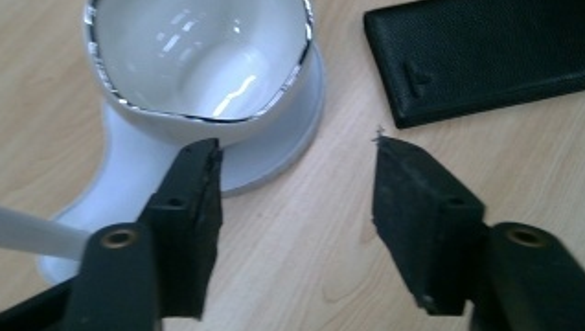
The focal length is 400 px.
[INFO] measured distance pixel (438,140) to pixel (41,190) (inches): 11.3
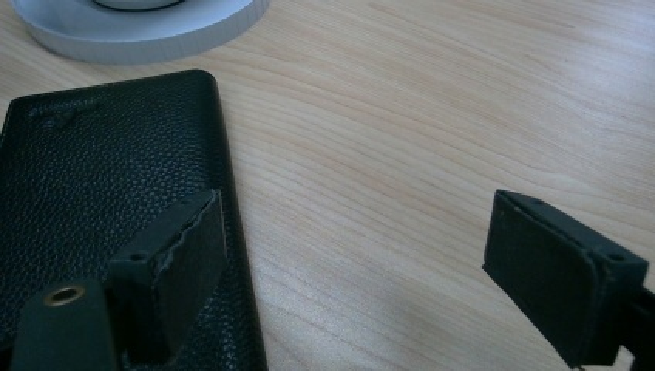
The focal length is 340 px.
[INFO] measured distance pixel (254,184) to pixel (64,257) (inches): 2.9
